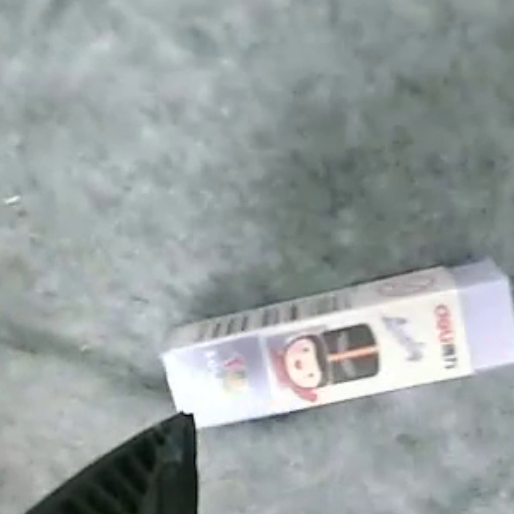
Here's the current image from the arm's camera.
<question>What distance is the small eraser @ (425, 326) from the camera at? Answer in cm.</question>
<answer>~14.1 cm</answer>
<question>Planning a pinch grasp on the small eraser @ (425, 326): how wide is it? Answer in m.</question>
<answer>~0.020 m</answer>
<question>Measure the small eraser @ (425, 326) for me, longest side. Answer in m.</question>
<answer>~0.065 m</answer>
